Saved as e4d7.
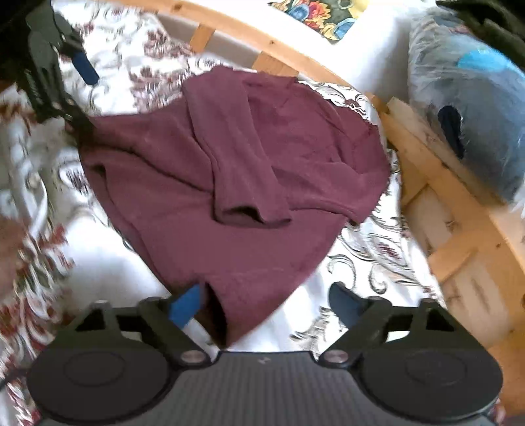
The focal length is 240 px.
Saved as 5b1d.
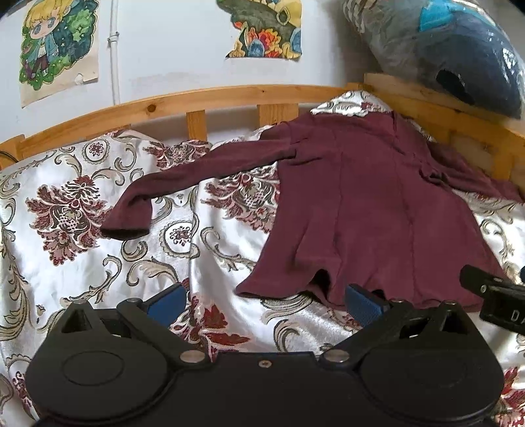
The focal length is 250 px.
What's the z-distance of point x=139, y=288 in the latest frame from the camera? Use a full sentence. Judging by eye, point x=139, y=288 in the latest frame is 266 millimeters from the camera.
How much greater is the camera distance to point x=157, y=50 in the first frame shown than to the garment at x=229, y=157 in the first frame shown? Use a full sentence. The camera's distance to point x=157, y=50 in the first frame shown is greater than its distance to the garment at x=229, y=157 in the first frame shown by 133 millimeters.
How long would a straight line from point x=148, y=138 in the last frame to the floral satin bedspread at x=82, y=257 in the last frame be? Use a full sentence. The distance from point x=148, y=138 in the last frame to the floral satin bedspread at x=82, y=257 in the last frame is 355 millimeters.
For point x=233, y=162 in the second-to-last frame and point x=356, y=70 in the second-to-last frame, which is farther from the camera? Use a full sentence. For point x=233, y=162 in the second-to-last frame versus point x=356, y=70 in the second-to-last frame, the deeper object is point x=356, y=70 in the second-to-last frame.
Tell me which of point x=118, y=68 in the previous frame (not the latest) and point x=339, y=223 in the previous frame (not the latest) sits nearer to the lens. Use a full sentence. Of point x=118, y=68 in the previous frame (not the latest) and point x=339, y=223 in the previous frame (not the latest), the shallower in depth is point x=339, y=223 in the previous frame (not the latest).
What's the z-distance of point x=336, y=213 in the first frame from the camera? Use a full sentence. The distance between the camera and point x=336, y=213 in the first frame comes out to 306 millimeters.
